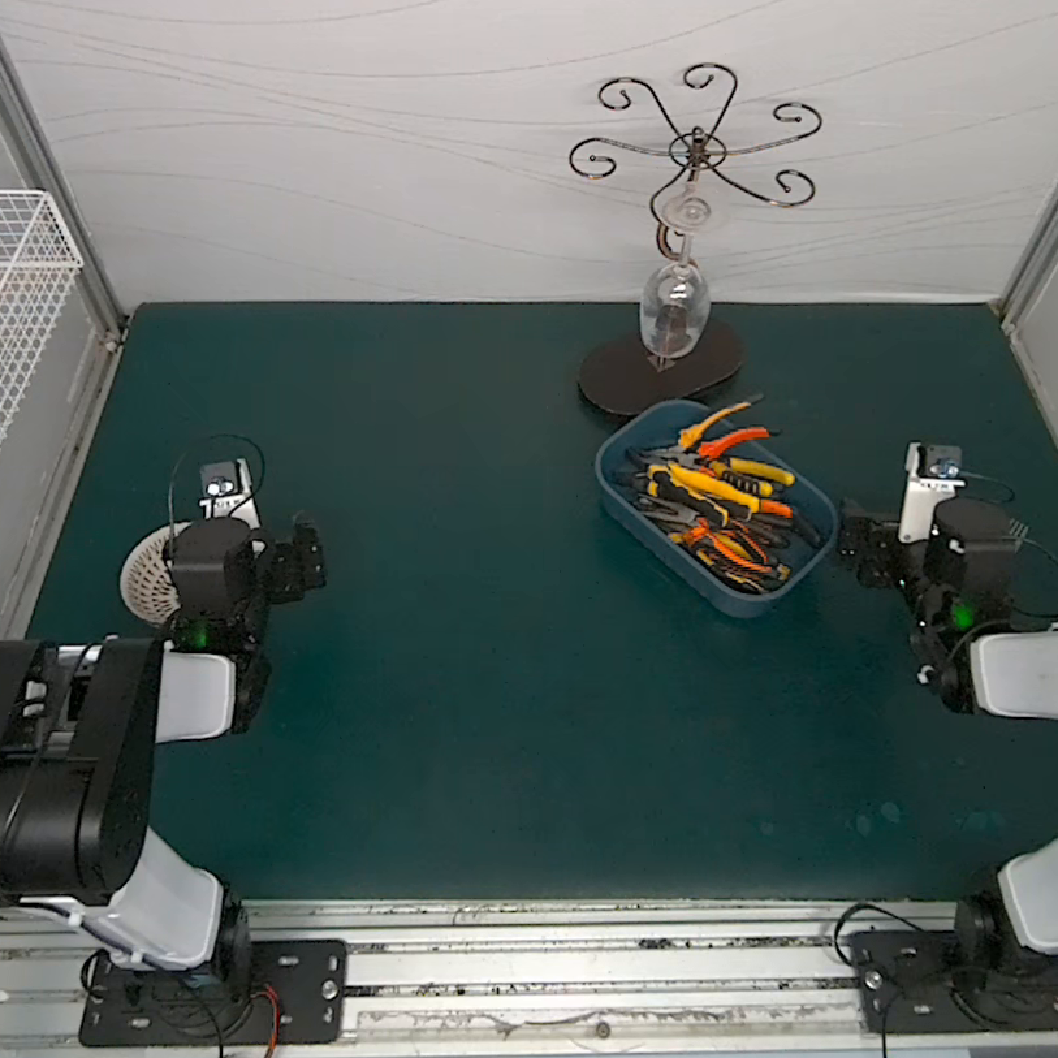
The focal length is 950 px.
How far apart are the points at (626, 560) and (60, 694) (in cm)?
61.4
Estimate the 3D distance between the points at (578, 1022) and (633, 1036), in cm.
4.3
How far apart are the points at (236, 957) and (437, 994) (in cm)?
18.3
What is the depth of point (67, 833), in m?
0.449
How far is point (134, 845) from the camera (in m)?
0.485
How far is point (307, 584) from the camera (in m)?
0.903
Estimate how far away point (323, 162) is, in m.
1.088
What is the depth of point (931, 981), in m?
0.752
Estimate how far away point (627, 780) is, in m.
0.867
